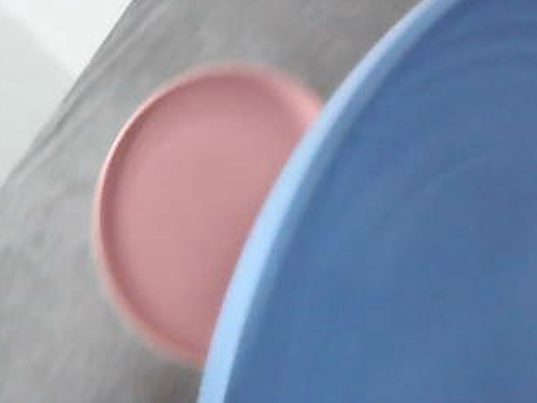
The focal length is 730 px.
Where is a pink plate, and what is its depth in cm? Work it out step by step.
Pixel: (195, 160)
Edge pixels: (128, 318), (244, 66)
Size in the image = √((244 - 128)² + (318 - 66)²) = 277 px
Physical size ≈ 17.7 cm
Depth = focal length · physical size / size in the image = 730 · 17.7 / 277 = 46.6 cm
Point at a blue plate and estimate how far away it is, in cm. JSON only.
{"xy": [455, 364], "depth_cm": 16.5}
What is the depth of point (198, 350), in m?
0.486
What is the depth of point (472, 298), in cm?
16.4
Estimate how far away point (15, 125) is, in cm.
165.8
